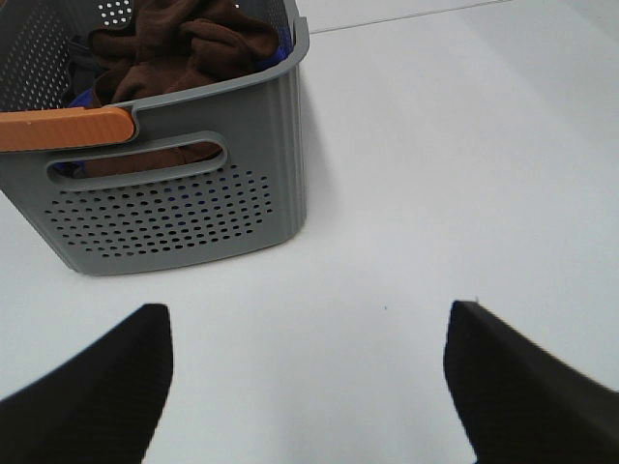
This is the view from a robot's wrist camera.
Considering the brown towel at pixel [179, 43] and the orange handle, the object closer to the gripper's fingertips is the orange handle.
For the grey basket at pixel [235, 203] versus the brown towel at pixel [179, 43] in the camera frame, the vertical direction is down.
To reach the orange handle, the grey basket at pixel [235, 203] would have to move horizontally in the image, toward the left.
